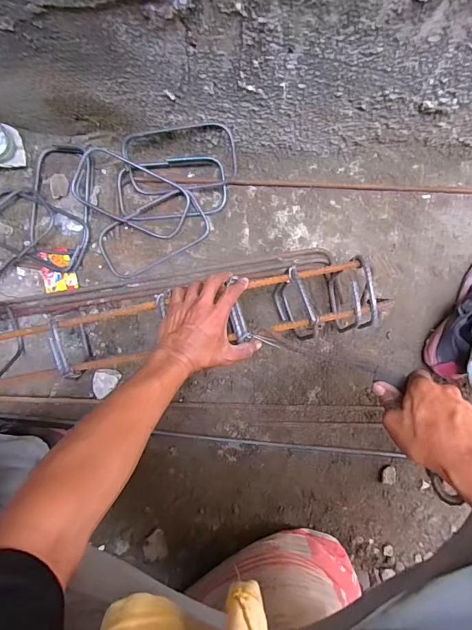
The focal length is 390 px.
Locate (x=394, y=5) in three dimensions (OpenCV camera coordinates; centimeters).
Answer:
(18.9, -36.9, 46.8)

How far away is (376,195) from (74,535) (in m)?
0.768

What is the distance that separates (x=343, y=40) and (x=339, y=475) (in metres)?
0.709

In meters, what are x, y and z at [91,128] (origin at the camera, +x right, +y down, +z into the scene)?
(-0.269, -0.347, 0.732)

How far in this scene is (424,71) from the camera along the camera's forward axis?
57.2cm

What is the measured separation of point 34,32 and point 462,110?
67.2 centimetres

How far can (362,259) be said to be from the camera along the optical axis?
56.8cm

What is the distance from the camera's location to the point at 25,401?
2.519 ft

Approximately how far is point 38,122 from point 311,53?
509mm

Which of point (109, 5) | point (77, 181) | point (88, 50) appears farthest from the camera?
point (77, 181)

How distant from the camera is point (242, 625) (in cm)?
25.4

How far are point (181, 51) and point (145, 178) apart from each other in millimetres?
257

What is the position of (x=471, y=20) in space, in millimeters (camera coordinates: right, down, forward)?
(294, -367, 490)

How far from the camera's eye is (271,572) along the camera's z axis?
1.939ft

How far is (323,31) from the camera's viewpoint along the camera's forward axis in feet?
1.641

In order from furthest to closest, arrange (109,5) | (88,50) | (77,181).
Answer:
(77,181)
(88,50)
(109,5)

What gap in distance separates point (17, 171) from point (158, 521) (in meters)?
0.719

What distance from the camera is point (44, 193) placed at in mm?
758

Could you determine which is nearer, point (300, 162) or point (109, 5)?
point (109, 5)

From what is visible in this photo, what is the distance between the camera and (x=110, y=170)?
770 millimetres

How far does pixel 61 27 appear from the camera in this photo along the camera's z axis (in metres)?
0.525

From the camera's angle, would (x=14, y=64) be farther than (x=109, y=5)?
Yes

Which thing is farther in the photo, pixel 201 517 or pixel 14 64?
pixel 201 517
